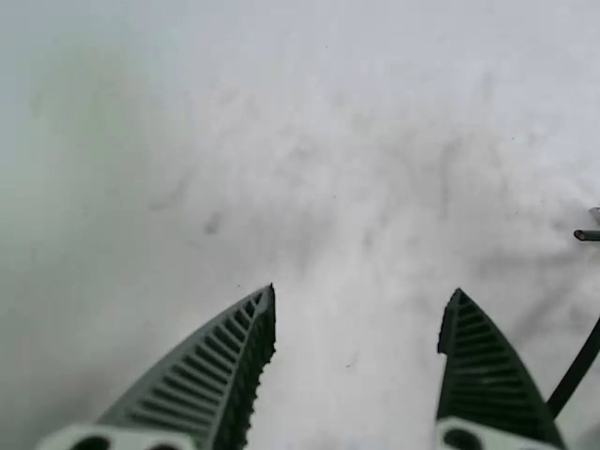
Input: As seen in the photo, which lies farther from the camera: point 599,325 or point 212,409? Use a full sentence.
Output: From the camera's viewpoint, the farther of point 599,325 and point 212,409 is point 599,325.
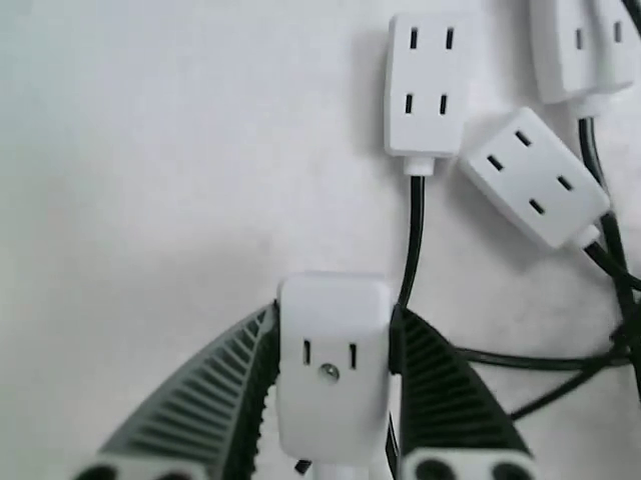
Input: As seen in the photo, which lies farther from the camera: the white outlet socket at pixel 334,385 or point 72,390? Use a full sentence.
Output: From the camera's viewpoint, the farther of the white outlet socket at pixel 334,385 and point 72,390 is point 72,390.
